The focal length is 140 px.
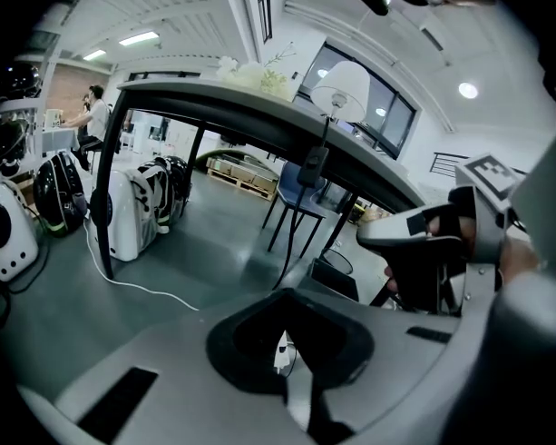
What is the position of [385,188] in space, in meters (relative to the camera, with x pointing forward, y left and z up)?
(0.253, -0.237, 0.076)

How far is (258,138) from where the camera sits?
0.251 metres

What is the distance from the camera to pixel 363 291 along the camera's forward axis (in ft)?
3.493

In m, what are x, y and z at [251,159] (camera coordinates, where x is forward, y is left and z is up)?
(1.989, 0.407, 0.970)

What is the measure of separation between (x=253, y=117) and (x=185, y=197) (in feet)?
3.011

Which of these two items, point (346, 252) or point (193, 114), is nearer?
point (193, 114)

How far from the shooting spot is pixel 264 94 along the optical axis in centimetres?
16.3

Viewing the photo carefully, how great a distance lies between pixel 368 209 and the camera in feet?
11.444

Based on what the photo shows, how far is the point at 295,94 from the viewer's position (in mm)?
2662

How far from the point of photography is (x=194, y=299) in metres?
0.523

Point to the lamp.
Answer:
[344, 85]

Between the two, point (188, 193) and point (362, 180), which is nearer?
point (362, 180)

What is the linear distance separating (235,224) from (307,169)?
1.105 meters

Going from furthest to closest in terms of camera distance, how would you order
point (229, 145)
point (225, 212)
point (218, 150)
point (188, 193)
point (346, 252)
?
point (229, 145) → point (218, 150) → point (346, 252) → point (225, 212) → point (188, 193)

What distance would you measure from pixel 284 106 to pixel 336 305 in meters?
0.244

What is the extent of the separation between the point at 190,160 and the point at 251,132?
2.415 feet

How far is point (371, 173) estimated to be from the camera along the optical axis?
23.0cm

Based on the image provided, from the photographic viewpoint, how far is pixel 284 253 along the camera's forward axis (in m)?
1.104
